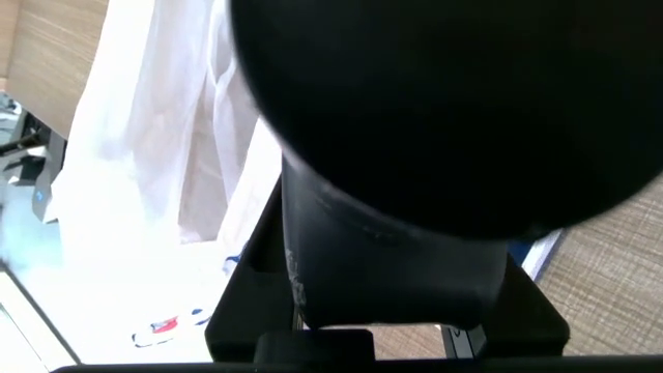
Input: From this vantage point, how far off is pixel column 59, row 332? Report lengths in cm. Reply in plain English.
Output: Measured from the camera, pixel column 59, row 332 is 156.5 cm away.
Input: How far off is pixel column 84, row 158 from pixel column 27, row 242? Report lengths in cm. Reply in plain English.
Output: The distance separating pixel column 27, row 242 and pixel column 84, row 158 is roughly 207.0 cm.
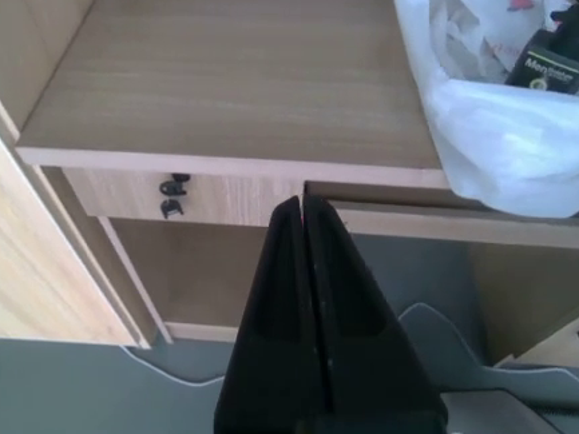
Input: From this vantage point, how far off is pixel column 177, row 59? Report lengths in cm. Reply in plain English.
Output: Measured from the camera, pixel column 177, row 59 is 53.0 cm away.
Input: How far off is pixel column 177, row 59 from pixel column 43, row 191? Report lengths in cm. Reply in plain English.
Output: The distance separating pixel column 43, row 191 and pixel column 177, row 59 is roughly 22.9 cm.
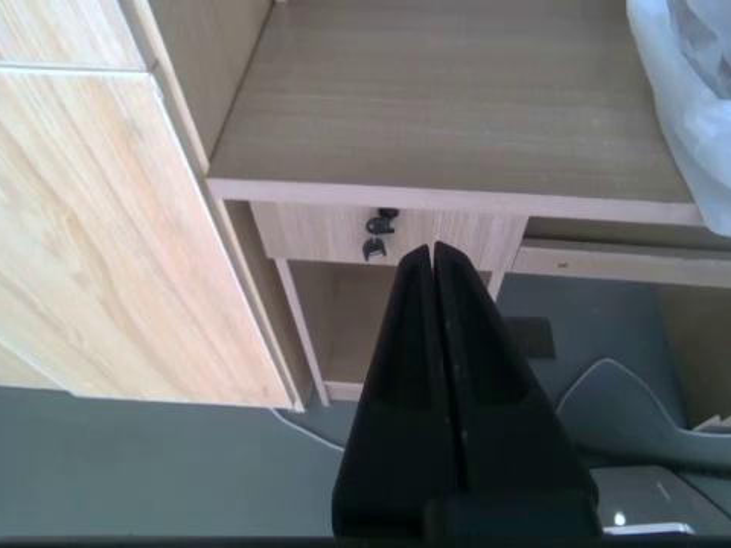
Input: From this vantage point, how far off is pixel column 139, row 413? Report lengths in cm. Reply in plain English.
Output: Measured from the camera, pixel column 139, row 413 is 105.7 cm away.
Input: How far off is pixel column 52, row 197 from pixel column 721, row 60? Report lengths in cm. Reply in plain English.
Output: The distance separating pixel column 721, row 60 and pixel column 52, row 197 is roughly 70.9 cm.
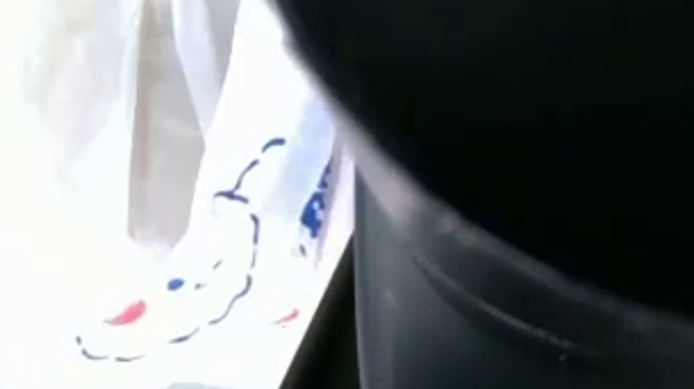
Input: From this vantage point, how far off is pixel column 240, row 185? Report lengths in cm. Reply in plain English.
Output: Measured from the camera, pixel column 240, row 185 is 25.8 cm away.
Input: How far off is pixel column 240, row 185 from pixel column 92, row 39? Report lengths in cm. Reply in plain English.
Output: The distance separating pixel column 92, row 39 and pixel column 240, row 185 is roughly 16.4 cm.
